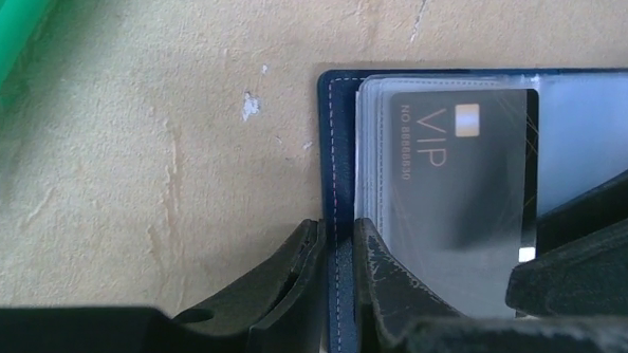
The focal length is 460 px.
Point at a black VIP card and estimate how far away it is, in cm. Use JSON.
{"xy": [460, 147], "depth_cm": 15.9}
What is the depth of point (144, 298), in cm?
13.7
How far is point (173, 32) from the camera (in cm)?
13.2
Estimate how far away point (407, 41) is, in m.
0.16
